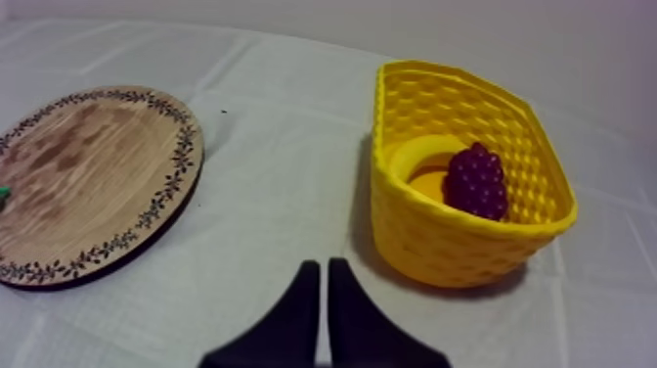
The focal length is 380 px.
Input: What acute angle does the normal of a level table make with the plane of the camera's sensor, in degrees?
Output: 45
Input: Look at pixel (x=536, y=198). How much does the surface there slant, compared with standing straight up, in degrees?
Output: 14
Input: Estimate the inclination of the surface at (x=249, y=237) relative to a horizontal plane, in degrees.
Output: 0
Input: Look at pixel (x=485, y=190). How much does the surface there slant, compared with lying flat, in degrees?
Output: 14
